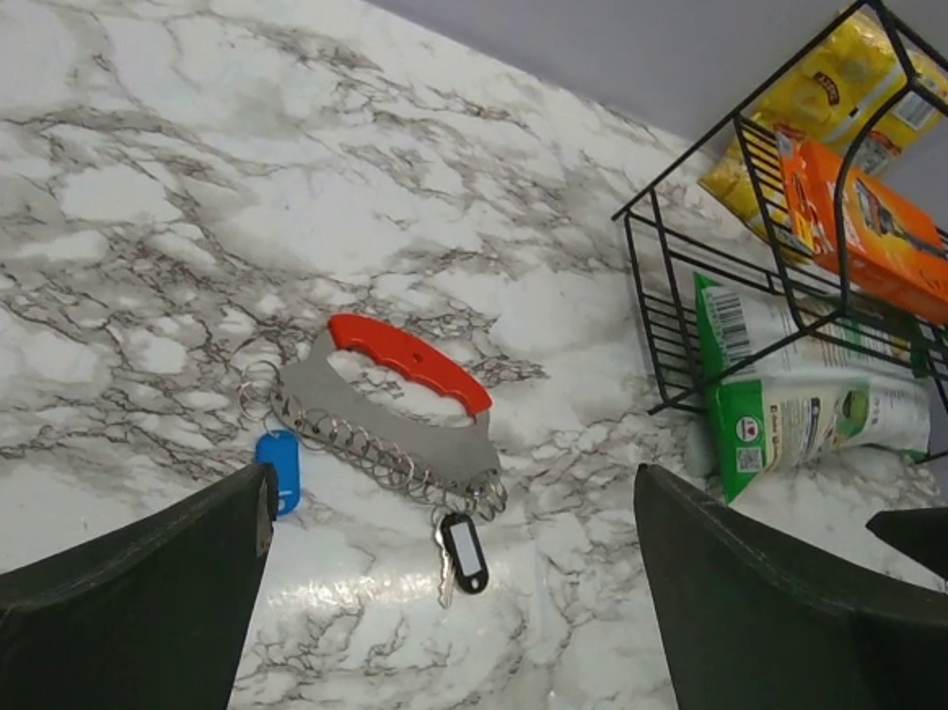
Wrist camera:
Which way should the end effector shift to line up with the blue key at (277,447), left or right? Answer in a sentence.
To grasp the blue key at (277,447), the jaws have to slide left.
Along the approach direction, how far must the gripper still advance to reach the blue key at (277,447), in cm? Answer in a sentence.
The approach-axis offset between the TCP and the blue key at (277,447) is 11.5 centimeters.
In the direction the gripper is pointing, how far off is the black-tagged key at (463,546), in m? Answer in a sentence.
The along-axis distance from the fingertips to the black-tagged key at (463,546) works out to 0.094 meters.
